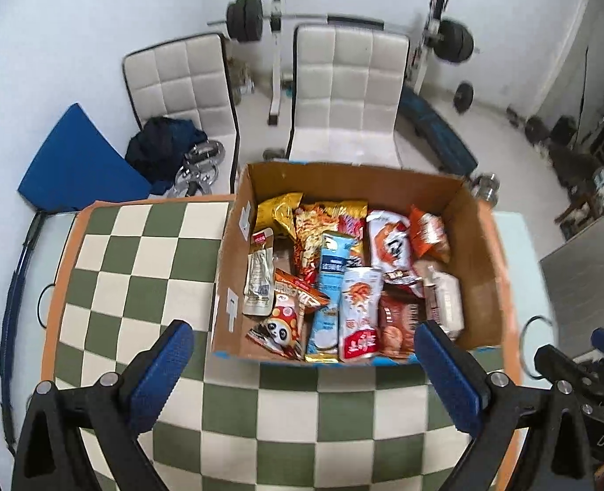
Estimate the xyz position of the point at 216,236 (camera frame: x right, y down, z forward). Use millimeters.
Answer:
(-142, -15, 431)

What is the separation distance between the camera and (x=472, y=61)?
1.495m

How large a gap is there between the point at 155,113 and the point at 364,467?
1210 millimetres

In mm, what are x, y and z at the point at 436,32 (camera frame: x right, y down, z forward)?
(850, -1334, 1141)

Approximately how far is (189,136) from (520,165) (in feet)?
7.574

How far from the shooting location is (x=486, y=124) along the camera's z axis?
1.792 metres

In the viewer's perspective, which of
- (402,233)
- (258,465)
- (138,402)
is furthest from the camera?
(402,233)

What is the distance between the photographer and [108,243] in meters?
0.422

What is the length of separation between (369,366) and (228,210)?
0.338m

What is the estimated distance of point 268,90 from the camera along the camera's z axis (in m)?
1.837

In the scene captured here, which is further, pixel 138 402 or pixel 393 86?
pixel 393 86

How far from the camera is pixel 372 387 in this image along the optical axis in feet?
1.085

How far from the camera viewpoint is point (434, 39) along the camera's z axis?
1.168 meters

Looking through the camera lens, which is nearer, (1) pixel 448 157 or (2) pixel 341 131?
(2) pixel 341 131

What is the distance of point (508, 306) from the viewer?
14.83 inches

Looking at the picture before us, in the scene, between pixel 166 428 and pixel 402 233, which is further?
pixel 402 233

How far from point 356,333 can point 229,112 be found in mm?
905

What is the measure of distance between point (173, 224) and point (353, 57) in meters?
0.784

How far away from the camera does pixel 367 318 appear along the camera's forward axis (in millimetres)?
346

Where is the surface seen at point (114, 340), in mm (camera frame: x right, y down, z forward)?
(-306, 156, 344)

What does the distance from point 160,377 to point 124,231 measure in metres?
0.466

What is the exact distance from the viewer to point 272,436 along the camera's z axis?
0.974ft

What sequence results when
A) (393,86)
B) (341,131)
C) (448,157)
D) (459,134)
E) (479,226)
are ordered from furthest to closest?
(459,134) → (448,157) → (341,131) → (393,86) → (479,226)
